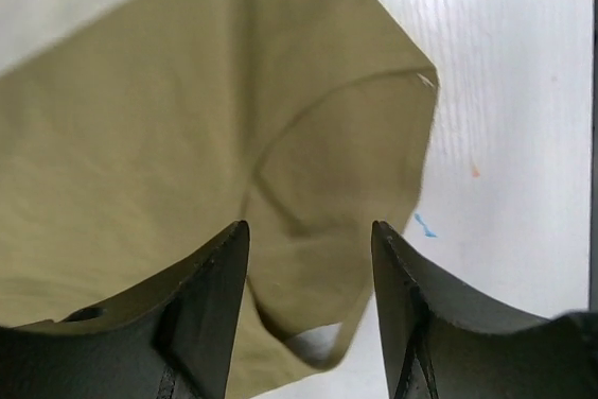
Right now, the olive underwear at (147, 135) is 0.10m from the gripper tips.
